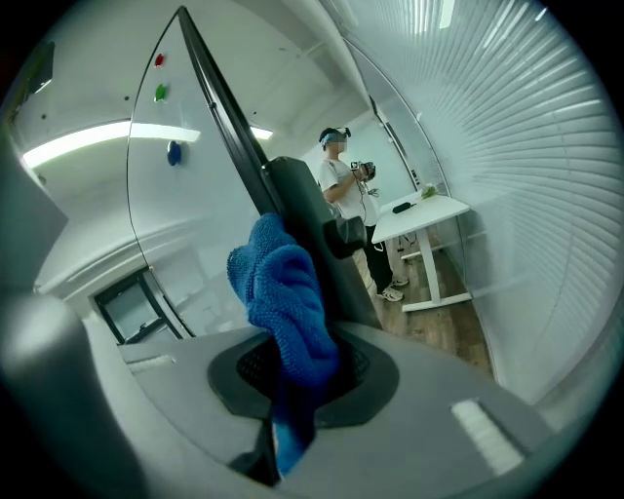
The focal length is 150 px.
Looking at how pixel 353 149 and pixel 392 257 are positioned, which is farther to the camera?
pixel 353 149

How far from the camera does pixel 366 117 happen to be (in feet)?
6.391

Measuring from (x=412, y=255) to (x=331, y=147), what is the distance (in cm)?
140.1

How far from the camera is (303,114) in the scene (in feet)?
7.658

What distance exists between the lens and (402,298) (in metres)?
1.115

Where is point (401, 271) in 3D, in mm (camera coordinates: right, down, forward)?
(970, 273, 1424)

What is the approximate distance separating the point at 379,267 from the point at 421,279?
17.32 inches

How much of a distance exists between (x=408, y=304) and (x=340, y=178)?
1080mm

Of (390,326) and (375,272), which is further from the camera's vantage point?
(375,272)

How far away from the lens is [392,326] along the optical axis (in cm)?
94.3

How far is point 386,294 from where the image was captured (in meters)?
1.214

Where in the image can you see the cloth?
(283, 293)

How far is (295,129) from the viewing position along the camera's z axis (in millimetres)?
2526

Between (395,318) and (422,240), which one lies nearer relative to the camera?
(422,240)

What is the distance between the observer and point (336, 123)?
2196 millimetres

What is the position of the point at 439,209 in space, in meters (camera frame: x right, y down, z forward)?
(0.723, -0.209, 0.660)

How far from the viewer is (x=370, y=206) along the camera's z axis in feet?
3.461

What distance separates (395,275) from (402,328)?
0.673 m
